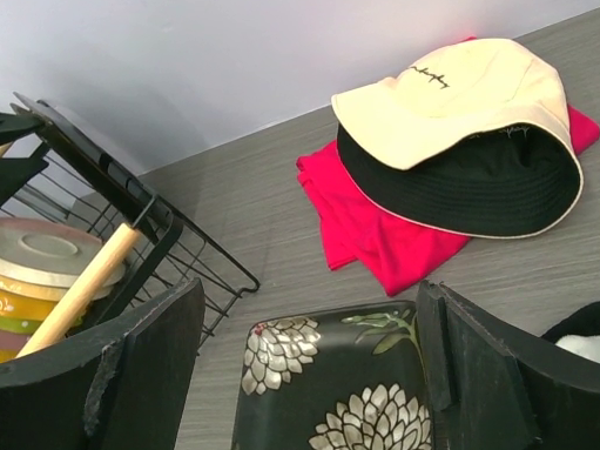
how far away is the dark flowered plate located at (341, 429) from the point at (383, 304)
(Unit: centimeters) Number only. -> 11.5
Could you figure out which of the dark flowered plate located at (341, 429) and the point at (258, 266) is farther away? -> point at (258, 266)
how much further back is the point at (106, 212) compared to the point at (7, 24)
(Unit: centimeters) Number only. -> 22.5
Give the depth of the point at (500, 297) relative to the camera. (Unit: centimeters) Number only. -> 38.4
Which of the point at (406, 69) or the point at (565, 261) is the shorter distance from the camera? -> point at (565, 261)
